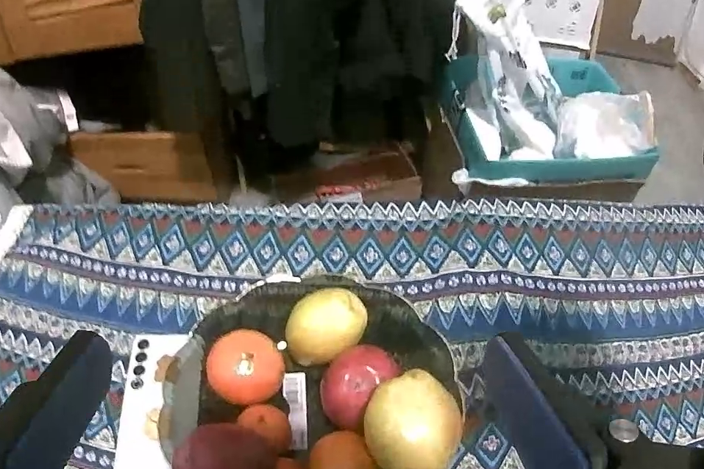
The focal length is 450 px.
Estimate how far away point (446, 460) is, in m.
0.252
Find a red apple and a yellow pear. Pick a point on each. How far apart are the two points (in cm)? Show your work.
Red apple: pixel (361, 369), depth: about 33.0 cm
Yellow pear: pixel (328, 323), depth: about 36.1 cm
Offset in the image plane: about 3.9 cm
Depth offset = 36.1 - 33.0 = 3.1 cm
Straight-line distance = sqrt(offset in the image plane^2 + depth offset^2) = sqrt(3.9^2 + 3.1^2) = 5.0 cm
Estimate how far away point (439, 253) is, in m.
0.451
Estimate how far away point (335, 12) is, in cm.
56.0
